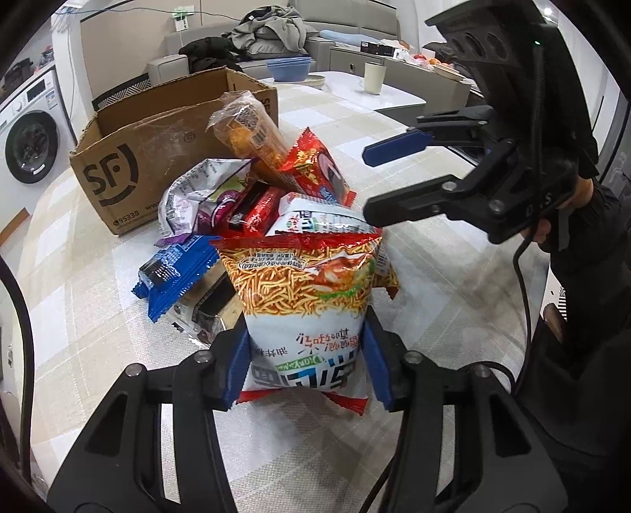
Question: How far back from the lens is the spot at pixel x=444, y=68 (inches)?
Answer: 37.9in

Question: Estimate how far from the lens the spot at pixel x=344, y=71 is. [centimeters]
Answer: 156.9cm

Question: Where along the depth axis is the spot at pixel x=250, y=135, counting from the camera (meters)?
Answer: 0.184m

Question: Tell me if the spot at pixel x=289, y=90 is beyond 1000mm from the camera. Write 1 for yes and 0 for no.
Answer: 0

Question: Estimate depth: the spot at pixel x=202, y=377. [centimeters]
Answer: 6.7cm

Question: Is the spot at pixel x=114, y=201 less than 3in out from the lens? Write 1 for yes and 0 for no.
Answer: 0

